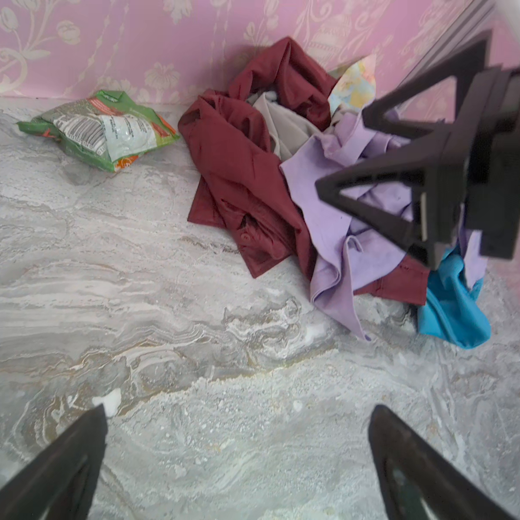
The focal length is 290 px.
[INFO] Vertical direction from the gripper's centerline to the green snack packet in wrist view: Up
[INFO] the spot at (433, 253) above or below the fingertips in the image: Above
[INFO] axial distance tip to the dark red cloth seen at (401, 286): 28 cm
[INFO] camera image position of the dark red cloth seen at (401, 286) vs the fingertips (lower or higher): Higher
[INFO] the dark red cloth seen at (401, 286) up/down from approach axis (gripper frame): 13 cm down
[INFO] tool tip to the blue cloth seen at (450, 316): 44 cm
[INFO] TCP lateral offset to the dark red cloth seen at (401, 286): 23 cm to the right
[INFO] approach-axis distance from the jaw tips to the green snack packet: 27 cm
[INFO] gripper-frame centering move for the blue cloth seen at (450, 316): 30 cm to the right, 17 cm down
